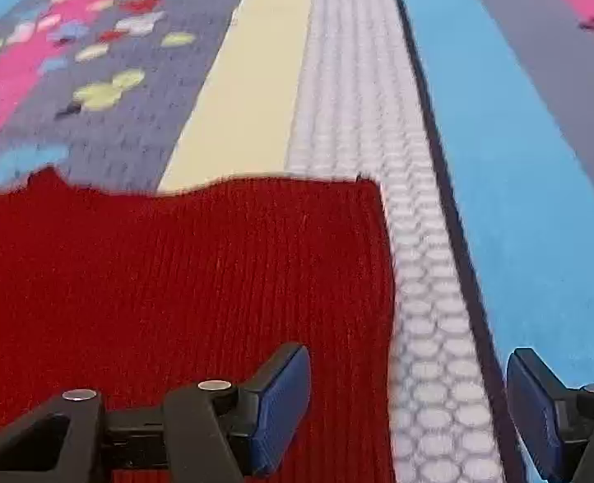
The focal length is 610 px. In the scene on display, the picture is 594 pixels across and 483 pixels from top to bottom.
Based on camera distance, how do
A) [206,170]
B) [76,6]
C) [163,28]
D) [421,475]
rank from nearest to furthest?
1. [421,475]
2. [206,170]
3. [163,28]
4. [76,6]

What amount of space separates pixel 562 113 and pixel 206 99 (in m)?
0.316

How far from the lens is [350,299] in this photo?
0.278 m

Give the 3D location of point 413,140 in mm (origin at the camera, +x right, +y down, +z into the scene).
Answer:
(88, -77, 463)

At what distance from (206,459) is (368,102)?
468mm

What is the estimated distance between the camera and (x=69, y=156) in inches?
19.67

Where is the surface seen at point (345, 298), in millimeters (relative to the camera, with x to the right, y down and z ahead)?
(21, 26, 279)

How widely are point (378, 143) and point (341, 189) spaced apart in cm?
14.4

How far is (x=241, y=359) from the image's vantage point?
10.97 inches

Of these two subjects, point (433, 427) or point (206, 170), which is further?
point (206, 170)

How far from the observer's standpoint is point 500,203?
38.8 centimetres

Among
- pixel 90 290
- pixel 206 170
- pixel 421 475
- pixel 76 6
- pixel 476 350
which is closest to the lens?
pixel 421 475

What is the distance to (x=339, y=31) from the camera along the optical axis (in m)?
0.655

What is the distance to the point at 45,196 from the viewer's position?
41.6 centimetres

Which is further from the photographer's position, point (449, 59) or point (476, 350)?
point (449, 59)

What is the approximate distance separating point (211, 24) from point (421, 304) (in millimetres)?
517

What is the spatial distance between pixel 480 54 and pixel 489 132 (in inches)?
6.51

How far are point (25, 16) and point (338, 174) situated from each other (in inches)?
27.31

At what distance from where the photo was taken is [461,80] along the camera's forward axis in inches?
21.24

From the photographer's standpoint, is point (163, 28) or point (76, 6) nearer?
point (163, 28)

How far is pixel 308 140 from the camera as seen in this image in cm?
47.9

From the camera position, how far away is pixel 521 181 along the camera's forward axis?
1.336 feet

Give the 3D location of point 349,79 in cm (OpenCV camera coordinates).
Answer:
(4.6, -14.9, 55.5)
